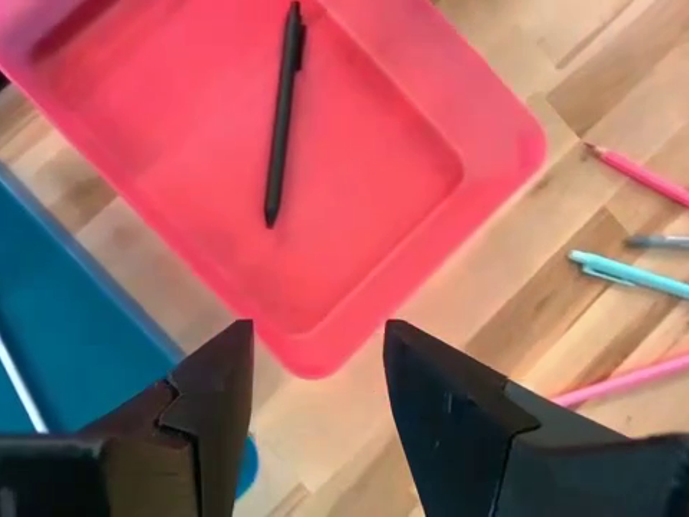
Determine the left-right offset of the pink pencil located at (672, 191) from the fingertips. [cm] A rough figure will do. 26 centimetres to the right.
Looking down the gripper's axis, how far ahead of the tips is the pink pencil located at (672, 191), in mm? Around 222 millimetres.
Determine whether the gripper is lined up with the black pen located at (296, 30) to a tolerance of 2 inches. No.
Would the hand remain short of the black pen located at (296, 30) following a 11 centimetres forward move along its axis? Yes.
